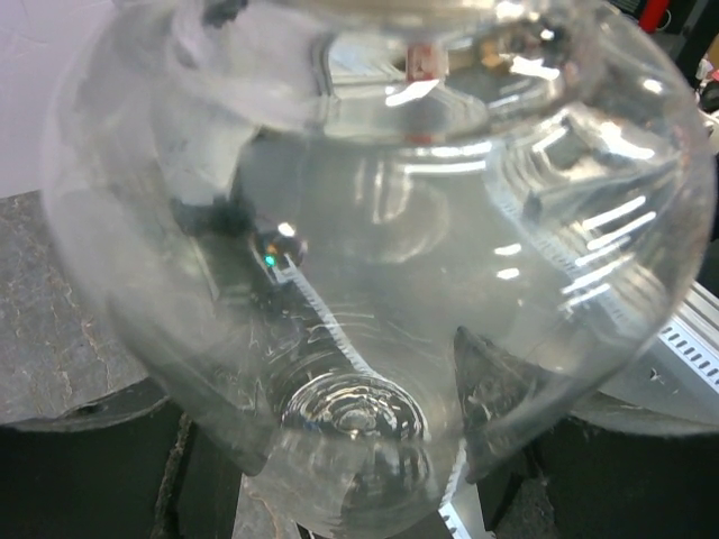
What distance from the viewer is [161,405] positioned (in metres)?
0.079

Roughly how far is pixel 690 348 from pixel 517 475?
1.899 feet

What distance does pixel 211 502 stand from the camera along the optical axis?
0.305ft

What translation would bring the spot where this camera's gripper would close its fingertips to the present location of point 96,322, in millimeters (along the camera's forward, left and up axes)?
(379, 325, -43)

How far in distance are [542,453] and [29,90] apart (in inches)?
31.78

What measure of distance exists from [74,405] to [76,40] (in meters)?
0.500

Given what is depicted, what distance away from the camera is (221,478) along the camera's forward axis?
101 millimetres

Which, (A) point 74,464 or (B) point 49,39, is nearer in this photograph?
(A) point 74,464

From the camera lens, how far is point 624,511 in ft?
0.187

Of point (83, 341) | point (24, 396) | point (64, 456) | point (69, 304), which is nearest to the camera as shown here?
point (64, 456)

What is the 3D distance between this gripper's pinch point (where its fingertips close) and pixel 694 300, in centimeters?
62.1

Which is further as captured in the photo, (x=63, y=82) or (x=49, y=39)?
(x=63, y=82)

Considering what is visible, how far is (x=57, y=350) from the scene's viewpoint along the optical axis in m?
0.502

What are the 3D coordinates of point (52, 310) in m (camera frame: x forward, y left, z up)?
(0.538, 0.387, -0.048)

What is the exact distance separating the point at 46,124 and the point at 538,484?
2.695ft

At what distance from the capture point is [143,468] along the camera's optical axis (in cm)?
6.4

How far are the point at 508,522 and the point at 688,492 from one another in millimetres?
56

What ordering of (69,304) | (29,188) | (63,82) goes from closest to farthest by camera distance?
(69,304) → (63,82) → (29,188)

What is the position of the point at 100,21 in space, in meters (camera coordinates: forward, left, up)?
(0.610, 0.372, 0.350)

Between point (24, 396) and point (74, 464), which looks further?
point (24, 396)

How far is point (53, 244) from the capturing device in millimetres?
609

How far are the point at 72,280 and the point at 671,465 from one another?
0.668m

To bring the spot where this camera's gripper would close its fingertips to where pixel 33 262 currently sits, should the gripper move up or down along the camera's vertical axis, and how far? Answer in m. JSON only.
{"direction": "up", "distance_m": 0.031}

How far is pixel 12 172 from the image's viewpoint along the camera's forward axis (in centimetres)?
67.9

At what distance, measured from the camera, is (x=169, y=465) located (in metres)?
0.073

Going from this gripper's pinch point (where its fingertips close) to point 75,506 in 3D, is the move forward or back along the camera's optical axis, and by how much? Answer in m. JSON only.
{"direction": "back", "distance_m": 0.094}

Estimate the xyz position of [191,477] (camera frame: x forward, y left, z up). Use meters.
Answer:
(0.082, 0.033, -0.039)
